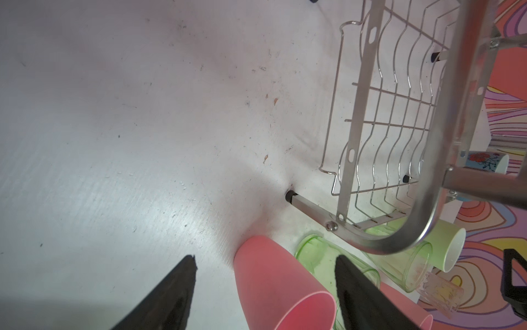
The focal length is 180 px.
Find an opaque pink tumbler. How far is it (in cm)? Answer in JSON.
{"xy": [284, 299], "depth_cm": 15.5}
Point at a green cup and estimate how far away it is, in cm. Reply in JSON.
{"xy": [447, 236], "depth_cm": 32.0}
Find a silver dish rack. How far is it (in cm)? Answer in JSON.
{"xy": [443, 96], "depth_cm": 10.5}
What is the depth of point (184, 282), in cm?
8.3
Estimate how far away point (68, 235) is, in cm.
15.0
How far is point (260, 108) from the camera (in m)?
0.20
